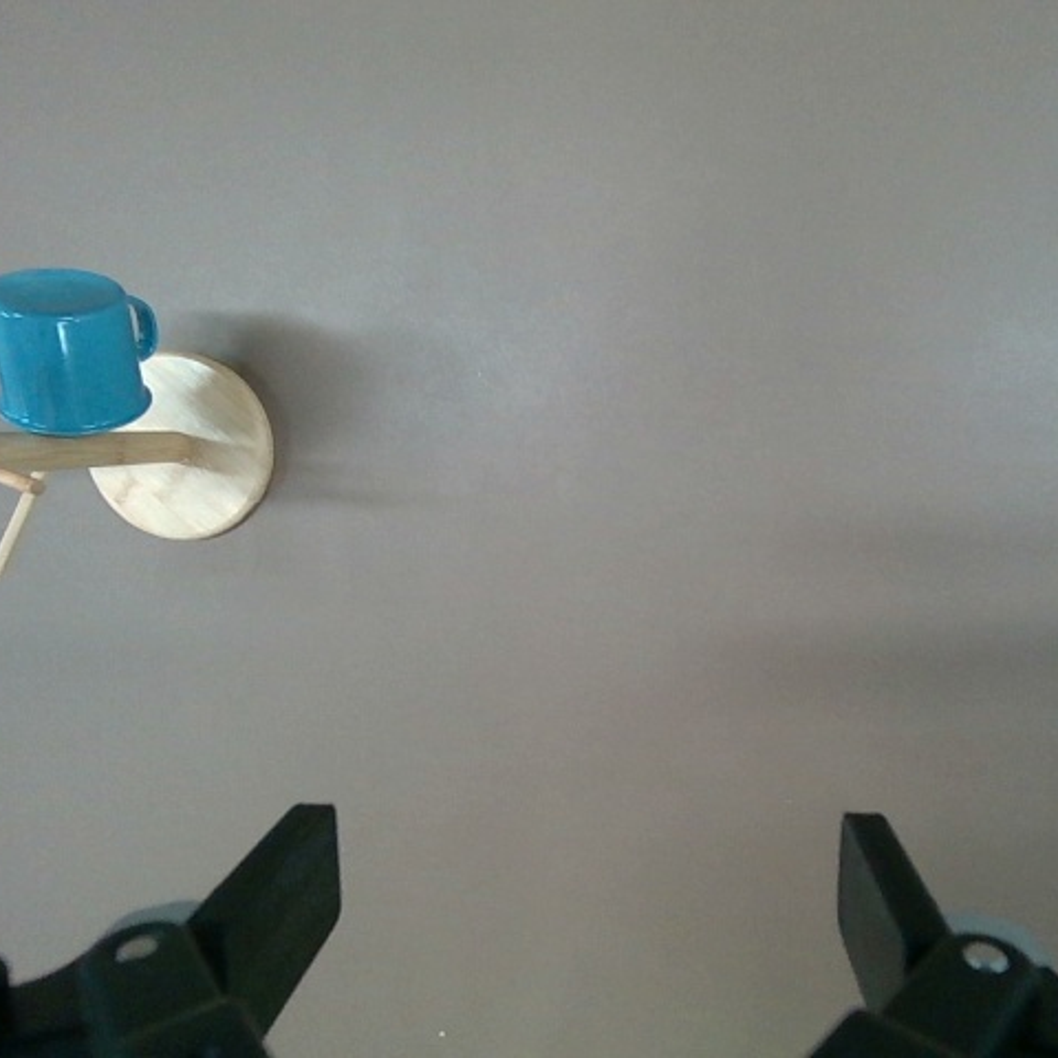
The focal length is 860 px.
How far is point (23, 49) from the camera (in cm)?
57.6
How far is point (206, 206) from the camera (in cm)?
58.6
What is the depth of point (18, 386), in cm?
44.2
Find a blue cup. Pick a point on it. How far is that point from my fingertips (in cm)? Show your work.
Where the fingertips would meet: at (590, 861), depth ≈ 16.4 cm
Blue cup: at (71, 336), depth ≈ 44.0 cm
Ahead = object depth − fingertip depth = 44.0 − 16.4 = 27.6 cm
Right of the fingertips ≈ -28.7 cm
Down from the fingertips ≈ -16.7 cm
Distance = √(ahead² + right² + down²) = √(27.6² + (-28.7)² + (-16.7)²) = 43.2 cm
